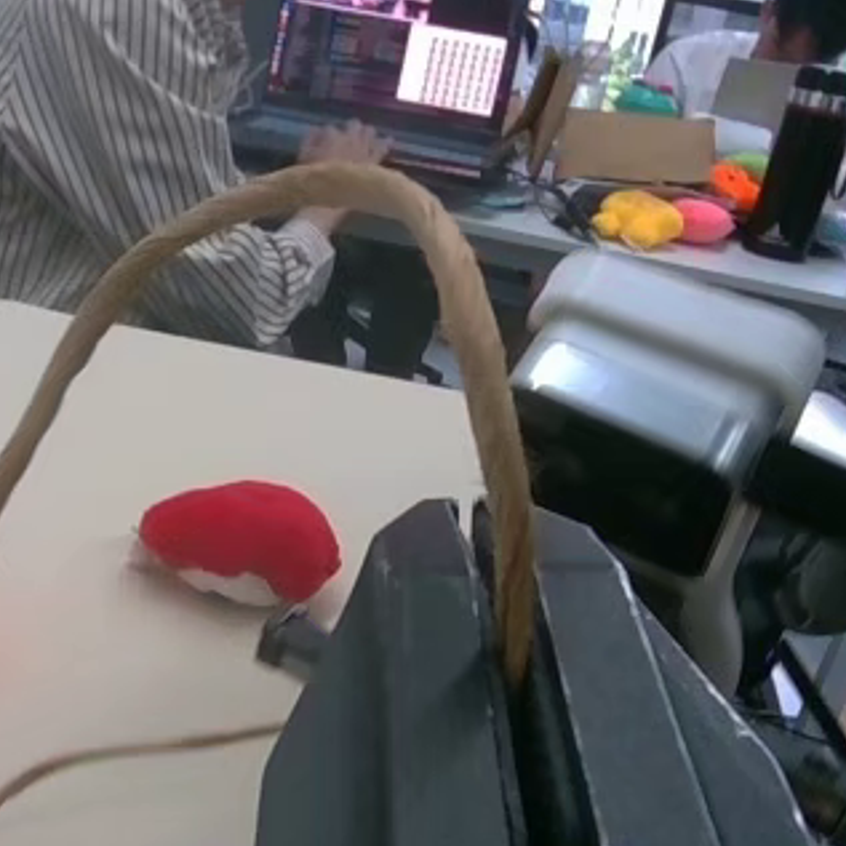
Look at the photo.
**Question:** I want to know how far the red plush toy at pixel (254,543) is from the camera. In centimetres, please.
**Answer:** 41.8 cm.

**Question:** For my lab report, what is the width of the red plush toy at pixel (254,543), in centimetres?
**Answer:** 5.1 cm.

